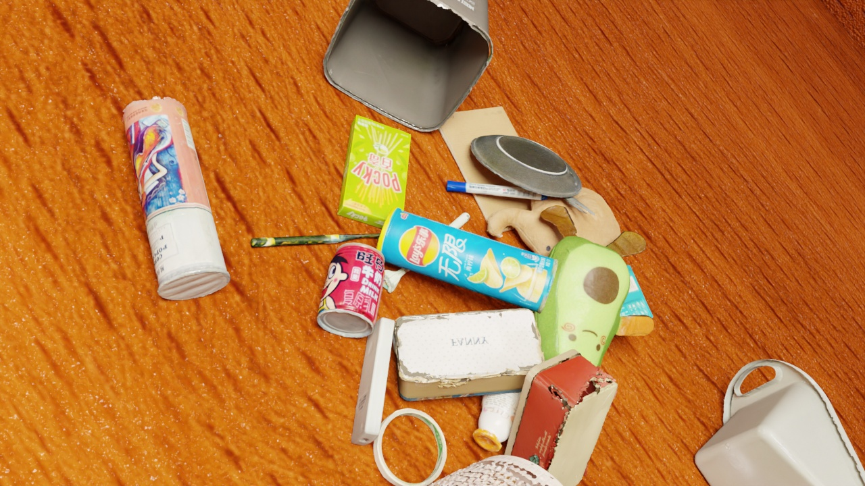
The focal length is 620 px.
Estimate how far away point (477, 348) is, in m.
0.690
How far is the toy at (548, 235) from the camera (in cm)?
91.9
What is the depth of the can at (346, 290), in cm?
71.8
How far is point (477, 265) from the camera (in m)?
0.720
